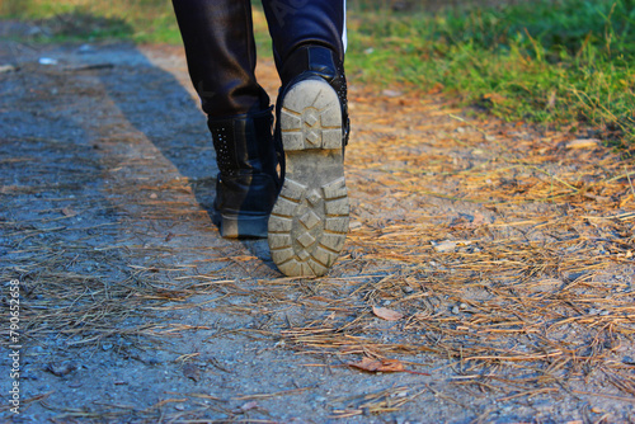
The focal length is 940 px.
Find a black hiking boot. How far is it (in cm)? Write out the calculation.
Pixel: (311, 165)
Edge pixels: (306, 274), (314, 46)
Apparent size = sqrt((314 - 306)^2 + (274 - 46)^2) = 228 px
Actual size ≈ 29.5 cm
Depth = focal length * actual size / apparent size = 940 * 29.5 / 228 = 121.6 cm
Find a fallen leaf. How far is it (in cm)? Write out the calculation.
Pixel: (379, 364)
Edge pixels: (349, 363), (403, 366)
Apparent size = sqrt((403 - 349)^2 + (366 - 363)^2) = 54 px
Actual size ≈ 6.1 cm
Depth = focal length * actual size / apparent size = 940 * 6.1 / 54 = 106.2 cm
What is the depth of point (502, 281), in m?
1.26
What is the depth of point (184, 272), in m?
1.30
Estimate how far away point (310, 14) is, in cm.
125.8
